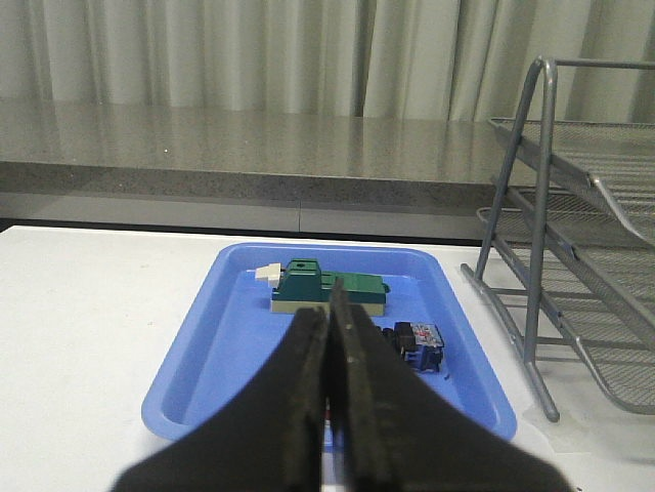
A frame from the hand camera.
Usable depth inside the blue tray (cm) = 3.0
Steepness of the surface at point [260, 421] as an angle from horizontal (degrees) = 15
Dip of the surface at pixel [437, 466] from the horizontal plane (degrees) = 14
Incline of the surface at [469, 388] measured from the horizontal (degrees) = 67
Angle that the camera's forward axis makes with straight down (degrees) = 67
